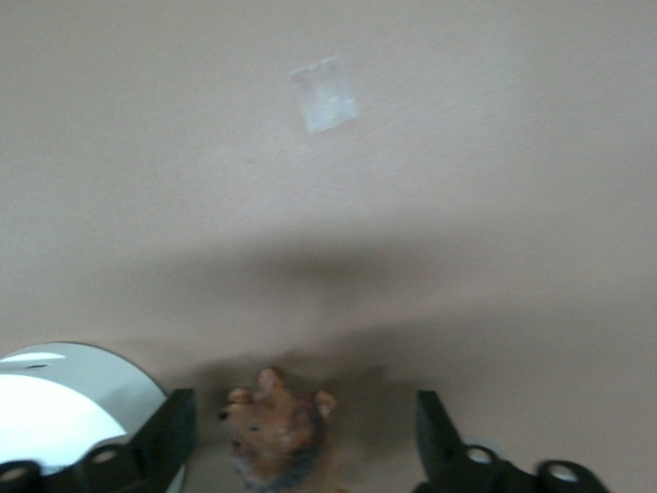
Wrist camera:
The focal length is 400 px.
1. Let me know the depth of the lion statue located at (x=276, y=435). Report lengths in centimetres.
13.4
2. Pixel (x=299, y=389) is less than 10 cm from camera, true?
Nope
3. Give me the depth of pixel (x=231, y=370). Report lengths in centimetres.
19.9
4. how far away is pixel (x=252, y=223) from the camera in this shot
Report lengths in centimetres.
19.0
